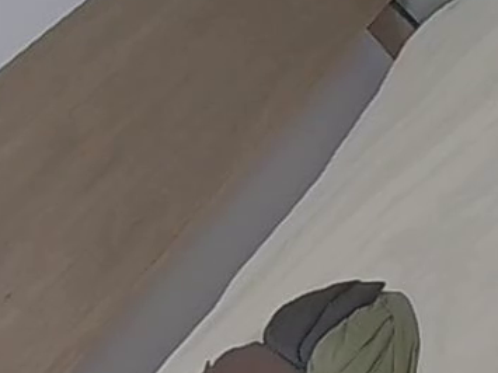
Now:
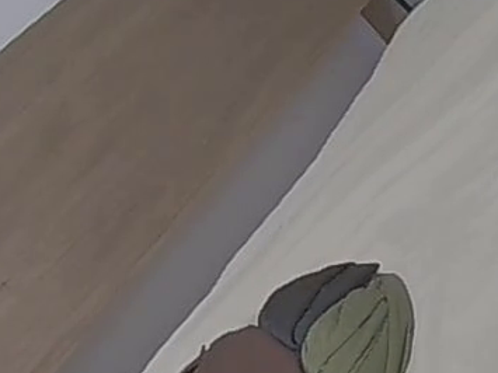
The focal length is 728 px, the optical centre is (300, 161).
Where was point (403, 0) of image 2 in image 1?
[410, 17]
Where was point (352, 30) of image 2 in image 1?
[359, 46]
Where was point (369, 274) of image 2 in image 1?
[375, 292]
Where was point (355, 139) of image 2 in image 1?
[361, 155]
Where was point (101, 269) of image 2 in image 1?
[106, 283]
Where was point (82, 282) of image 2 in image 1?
[87, 295]
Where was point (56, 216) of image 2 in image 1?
[62, 229]
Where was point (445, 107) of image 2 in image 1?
[451, 125]
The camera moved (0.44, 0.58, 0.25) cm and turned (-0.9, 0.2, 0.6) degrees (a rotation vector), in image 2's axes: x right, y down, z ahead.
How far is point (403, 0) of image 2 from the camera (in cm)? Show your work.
Match in image 1: (410, 17)
Lens distortion: small
Without the rotation = (410, 17) rotated by (0.9, -0.2, -0.6) degrees = (406, 4)
Disparity in y = 4 - 0 = 4 px, too small to triangulate
Depth by eye ≈ 151.5 cm
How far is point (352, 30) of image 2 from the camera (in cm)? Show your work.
Match in image 1: (359, 46)
Lens distortion: small
Without the rotation = (359, 46) rotated by (0.9, -0.2, -0.6) degrees = (355, 34)
Disparity in y = 34 - 30 = 4 px, too small to triangulate
Depth by eye ≈ 146.2 cm
